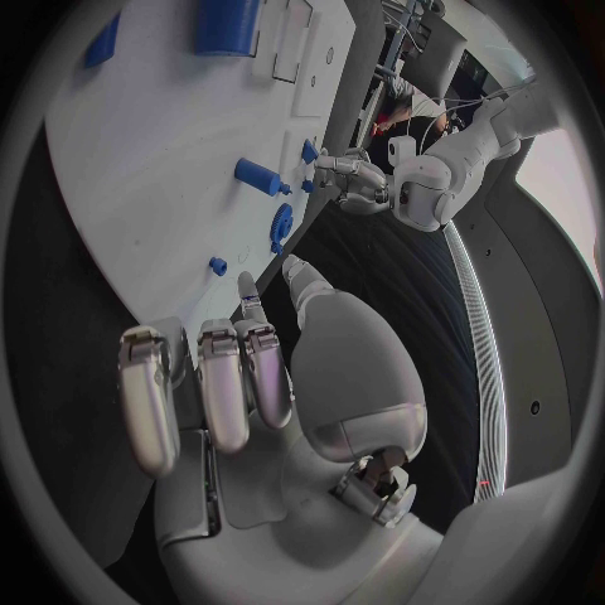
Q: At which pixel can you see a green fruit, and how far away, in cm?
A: I don't see the green fruit anywhere in the frame.
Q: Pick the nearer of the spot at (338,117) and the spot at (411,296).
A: The spot at (338,117), by the look of it.
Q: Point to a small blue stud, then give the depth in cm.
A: (218,265), 14.6 cm
